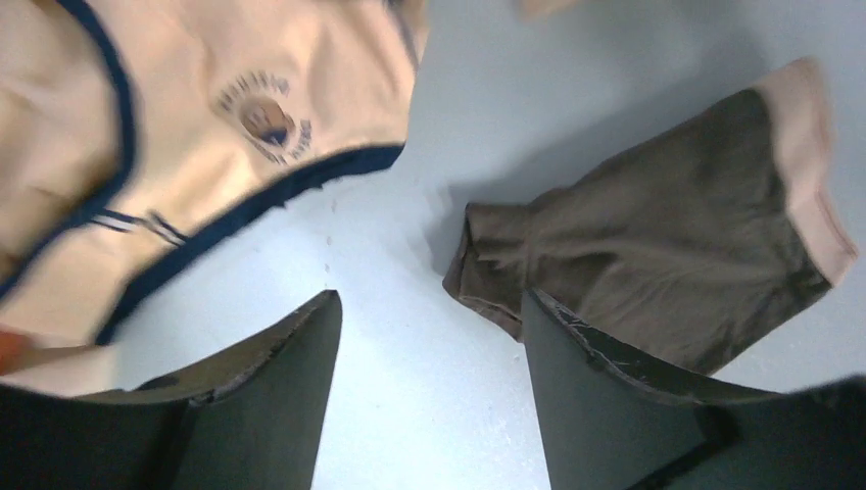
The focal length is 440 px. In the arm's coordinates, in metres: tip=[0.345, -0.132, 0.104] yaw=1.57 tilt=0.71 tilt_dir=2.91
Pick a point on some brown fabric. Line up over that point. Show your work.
Brown fabric: at (663, 247)
Where the gripper would land: (398, 247)
Offset right in the image ≈ 0.154 m
Offset up in the image ≈ -0.003 m
Image right, in the arm's axes = (cos(yaw), sin(yaw)) = (cos(1.57), sin(1.57)) = (0.001, 1.000)
Image up, in the arm's axes = (-sin(yaw), cos(yaw)) = (-1.000, 0.001)
Move = offset right · image right + offset up · image up = 0.154 · (0.001, 1.000) + (-0.003) · (-1.000, 0.001) = (0.003, 0.154) m
Goal = tip + move = (0.345, -0.132) + (0.003, 0.154) = (0.348, 0.022) m
Distance to move = √(0.003² + 0.154²) = 0.154 m
Lined up already (within 0.02 m)? 0.154 ≥ 0.02, so no
